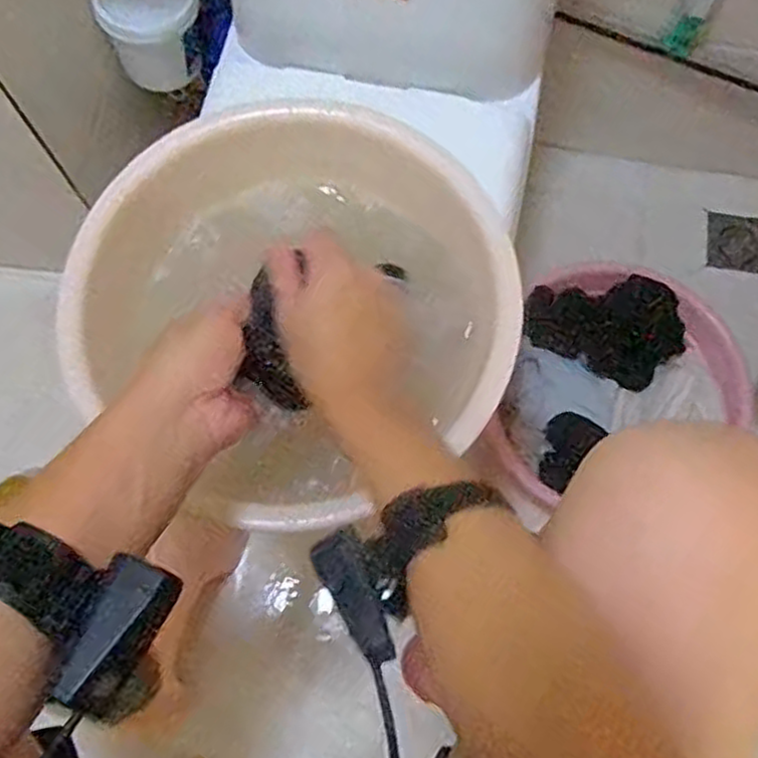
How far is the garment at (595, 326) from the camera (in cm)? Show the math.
Edges: (523, 333), (685, 333)
Real size ≈ 23.0 cm
Size in the image = 685 − 523 = 162 px
Focal length ≈ 740 px
Distance from the camera = focal length × real size / size in the image = 740 × 23.0 / 162 = 105.1 cm
